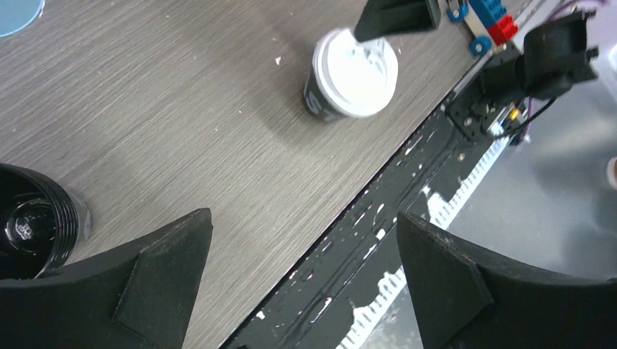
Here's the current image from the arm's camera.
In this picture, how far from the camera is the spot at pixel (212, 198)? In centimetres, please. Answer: 34.6 centimetres.
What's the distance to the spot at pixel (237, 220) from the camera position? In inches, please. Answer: 13.9 inches.
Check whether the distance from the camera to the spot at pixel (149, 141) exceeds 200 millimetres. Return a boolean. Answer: True
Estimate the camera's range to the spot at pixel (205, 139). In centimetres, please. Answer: 34.9 centimetres.
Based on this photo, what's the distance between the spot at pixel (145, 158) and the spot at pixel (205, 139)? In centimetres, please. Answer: 6.4 centimetres.
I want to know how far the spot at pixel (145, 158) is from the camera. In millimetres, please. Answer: 327 millimetres.
